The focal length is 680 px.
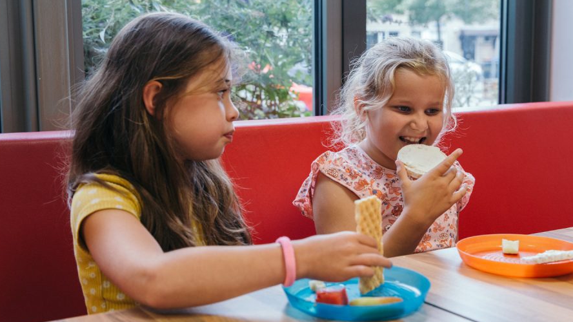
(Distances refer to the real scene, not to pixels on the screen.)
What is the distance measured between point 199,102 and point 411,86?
2.12 feet

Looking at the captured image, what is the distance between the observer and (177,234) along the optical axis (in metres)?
1.22

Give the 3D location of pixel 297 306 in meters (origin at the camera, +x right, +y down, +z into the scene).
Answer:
(0.02, 0.21, 0.97)

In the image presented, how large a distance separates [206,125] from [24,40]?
0.86 metres

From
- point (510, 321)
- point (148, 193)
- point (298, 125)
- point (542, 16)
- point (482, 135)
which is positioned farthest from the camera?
point (542, 16)

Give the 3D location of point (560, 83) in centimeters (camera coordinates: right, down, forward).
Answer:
(127, -36, 317)

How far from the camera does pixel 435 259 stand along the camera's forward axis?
1.25 m

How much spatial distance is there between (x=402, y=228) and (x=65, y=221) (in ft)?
2.49

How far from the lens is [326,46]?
8.24 feet

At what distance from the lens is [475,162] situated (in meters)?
2.22

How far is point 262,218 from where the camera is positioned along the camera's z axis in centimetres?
181

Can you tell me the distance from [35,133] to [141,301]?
0.79 meters

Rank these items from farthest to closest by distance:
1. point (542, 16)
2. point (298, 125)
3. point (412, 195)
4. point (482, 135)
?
point (542, 16), point (482, 135), point (298, 125), point (412, 195)

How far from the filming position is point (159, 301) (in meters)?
0.94

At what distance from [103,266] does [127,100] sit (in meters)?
0.36

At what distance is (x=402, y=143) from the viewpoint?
1716mm

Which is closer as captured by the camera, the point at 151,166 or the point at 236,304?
the point at 236,304

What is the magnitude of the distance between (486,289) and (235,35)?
150 centimetres

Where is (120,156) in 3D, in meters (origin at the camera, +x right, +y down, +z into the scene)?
(-0.31, -0.01, 1.27)

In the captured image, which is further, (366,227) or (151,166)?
(151,166)

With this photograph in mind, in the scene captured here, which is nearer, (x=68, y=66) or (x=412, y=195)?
(x=412, y=195)

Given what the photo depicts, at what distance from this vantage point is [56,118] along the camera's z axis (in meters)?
1.88

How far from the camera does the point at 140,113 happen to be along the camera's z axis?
4.14 feet
